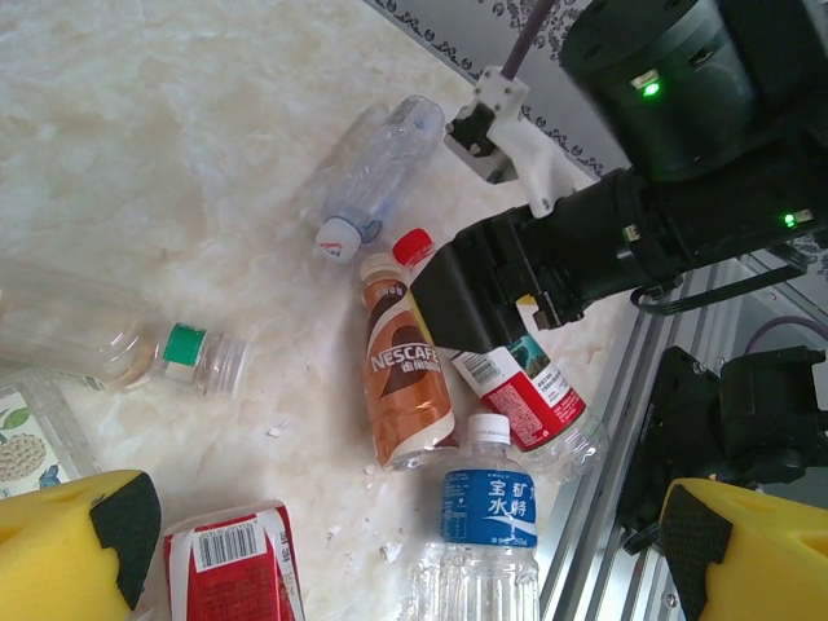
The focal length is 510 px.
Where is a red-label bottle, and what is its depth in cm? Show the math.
Location: (234, 569)
Opposite edges: (166, 578), (295, 559)
Size in the image = √((295 − 166)² + (578 − 559)²) = 130 px
Actual size ≈ 6.5 cm
Distance from the camera = focal length × actual size / size in the image = 510 × 6.5 / 130 = 25.5 cm
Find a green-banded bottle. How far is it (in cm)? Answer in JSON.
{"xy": [144, 351], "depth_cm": 34.4}
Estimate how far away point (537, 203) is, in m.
0.255
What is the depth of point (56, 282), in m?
0.341
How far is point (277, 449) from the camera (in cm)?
35.1
